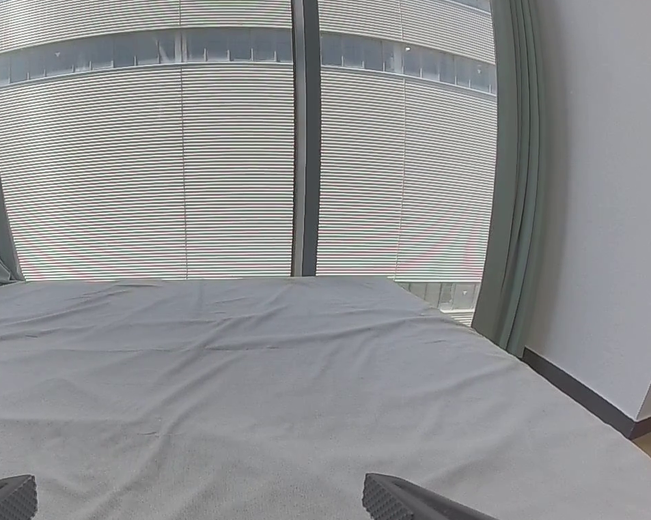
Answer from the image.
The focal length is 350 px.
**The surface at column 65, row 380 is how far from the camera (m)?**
Around 0.530 m.

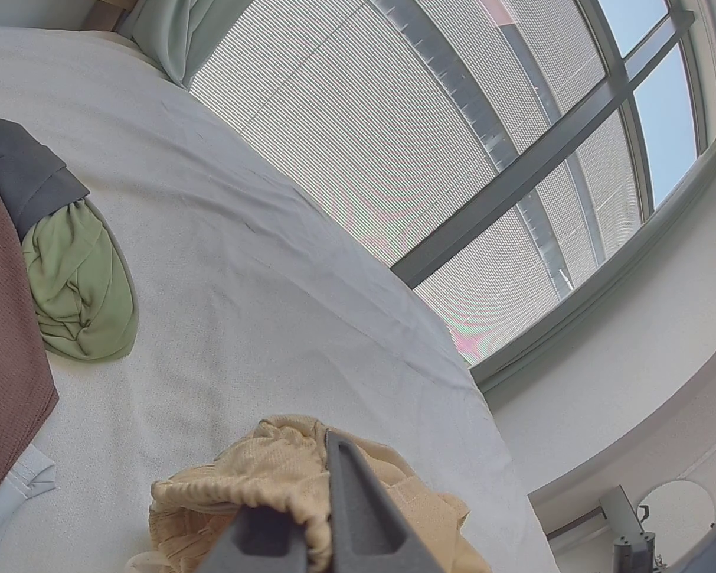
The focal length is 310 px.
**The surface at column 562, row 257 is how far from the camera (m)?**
Around 1.694 m.

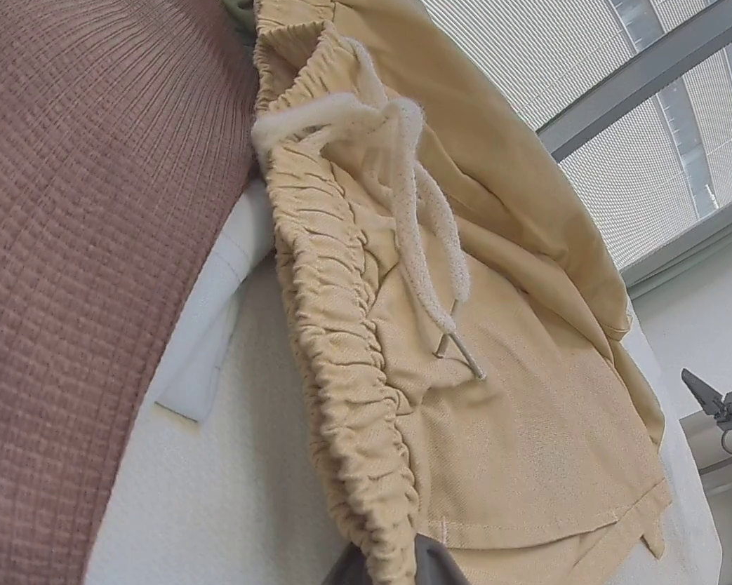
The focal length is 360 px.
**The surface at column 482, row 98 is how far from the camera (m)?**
Around 0.153 m.

